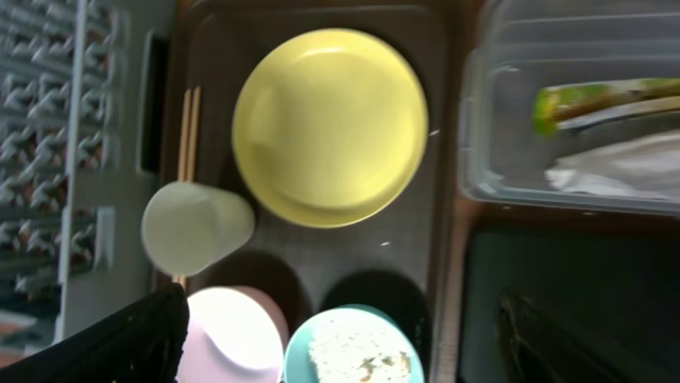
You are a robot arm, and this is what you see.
(1) How far is the cup @ column 199, row 217 located from the yellow plate @ column 332, row 113?
Solution: 0.156 metres.
(2) 0.3 metres of clearance, enough for the yellow plate @ column 332, row 113?
Solution: Yes.
(3) Given the cup @ column 199, row 217 and the yellow plate @ column 332, row 113, return the one farther from the camera.
Solution: The yellow plate.
